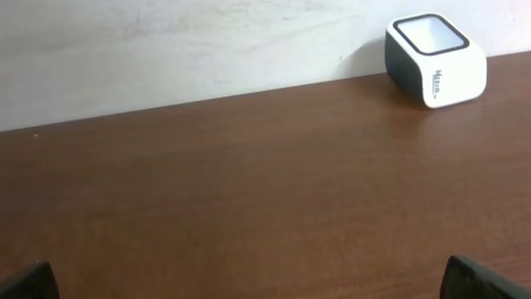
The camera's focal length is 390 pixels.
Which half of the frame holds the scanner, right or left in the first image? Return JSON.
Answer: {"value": "right"}
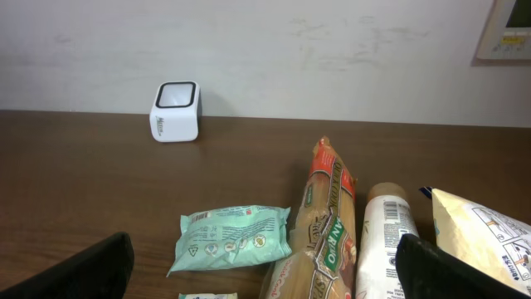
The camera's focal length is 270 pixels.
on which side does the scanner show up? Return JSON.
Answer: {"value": "left"}
